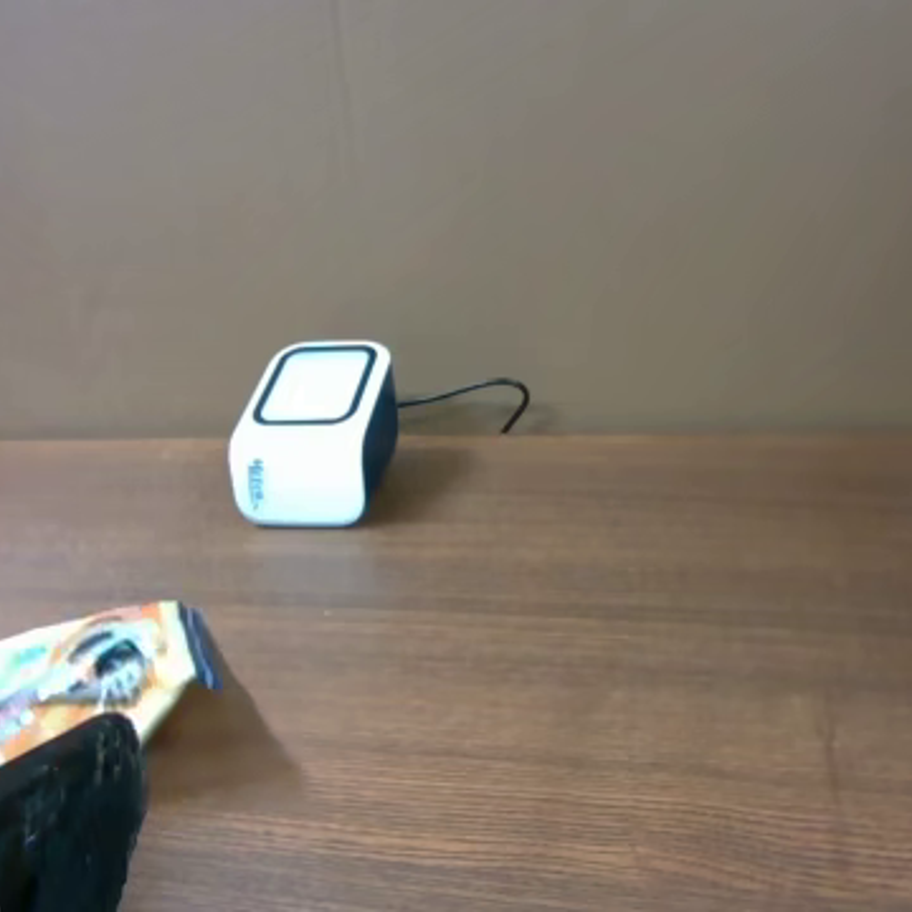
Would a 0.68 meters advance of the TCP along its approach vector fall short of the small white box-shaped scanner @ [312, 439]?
no
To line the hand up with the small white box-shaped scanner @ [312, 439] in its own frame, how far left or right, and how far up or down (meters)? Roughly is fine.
left 0.14, down 0.13
